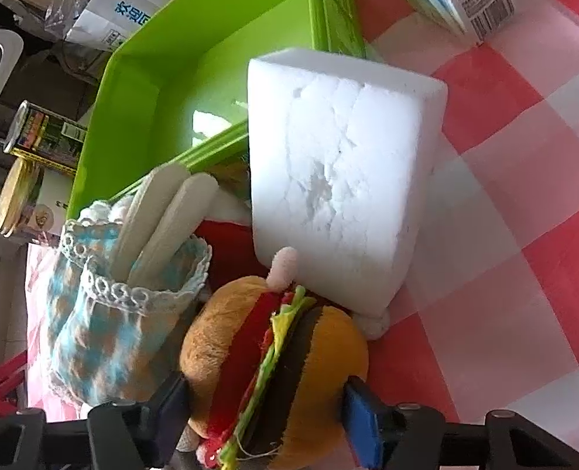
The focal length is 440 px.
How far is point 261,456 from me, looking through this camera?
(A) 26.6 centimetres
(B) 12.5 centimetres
B

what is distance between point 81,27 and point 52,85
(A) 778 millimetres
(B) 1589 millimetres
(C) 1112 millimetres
A

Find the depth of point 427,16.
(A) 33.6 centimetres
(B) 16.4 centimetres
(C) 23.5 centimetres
C

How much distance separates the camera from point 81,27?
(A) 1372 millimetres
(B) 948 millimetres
B

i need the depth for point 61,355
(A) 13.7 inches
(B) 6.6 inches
B

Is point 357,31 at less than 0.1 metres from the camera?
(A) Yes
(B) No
B

